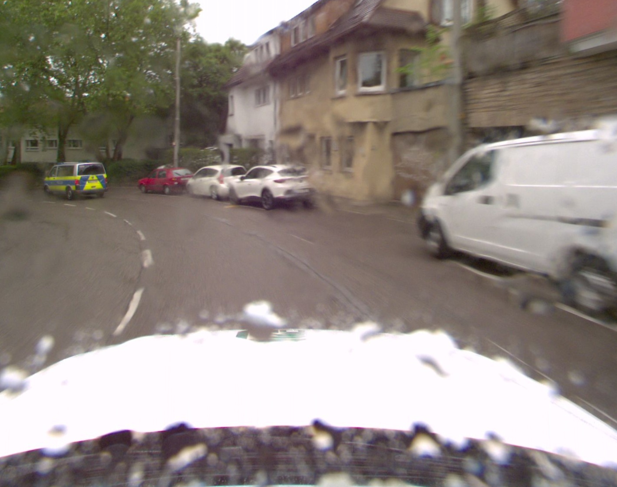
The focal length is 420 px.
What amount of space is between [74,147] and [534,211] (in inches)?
1706

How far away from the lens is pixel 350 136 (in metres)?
15.8

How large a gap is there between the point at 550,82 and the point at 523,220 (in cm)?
574

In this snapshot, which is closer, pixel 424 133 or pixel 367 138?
pixel 424 133

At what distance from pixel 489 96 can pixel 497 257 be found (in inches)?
254

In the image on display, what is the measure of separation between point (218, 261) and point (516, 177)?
14.7 feet

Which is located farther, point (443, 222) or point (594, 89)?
point (594, 89)

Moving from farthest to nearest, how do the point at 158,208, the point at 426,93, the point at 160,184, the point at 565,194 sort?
the point at 160,184 > the point at 158,208 > the point at 426,93 > the point at 565,194

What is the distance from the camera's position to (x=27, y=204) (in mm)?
20049

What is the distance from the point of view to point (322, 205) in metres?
14.7

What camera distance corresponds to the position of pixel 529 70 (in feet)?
31.2

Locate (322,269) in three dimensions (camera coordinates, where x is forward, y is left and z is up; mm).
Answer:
(6469, -174, -350)

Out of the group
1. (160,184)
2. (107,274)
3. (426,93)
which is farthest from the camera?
(160,184)

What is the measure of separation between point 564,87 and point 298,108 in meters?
12.1

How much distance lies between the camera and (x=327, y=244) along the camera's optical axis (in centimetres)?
822

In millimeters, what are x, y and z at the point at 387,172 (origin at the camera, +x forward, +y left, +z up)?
(14723, -2650, 2466)

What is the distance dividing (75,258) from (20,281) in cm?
162

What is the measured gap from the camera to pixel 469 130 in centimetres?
1066

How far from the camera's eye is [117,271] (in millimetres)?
6435

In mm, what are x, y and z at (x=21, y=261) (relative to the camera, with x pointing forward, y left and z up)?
(7435, 5328, -355)

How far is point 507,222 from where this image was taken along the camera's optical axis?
5.46 metres

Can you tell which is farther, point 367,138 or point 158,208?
point 158,208

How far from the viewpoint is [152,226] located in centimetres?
1146
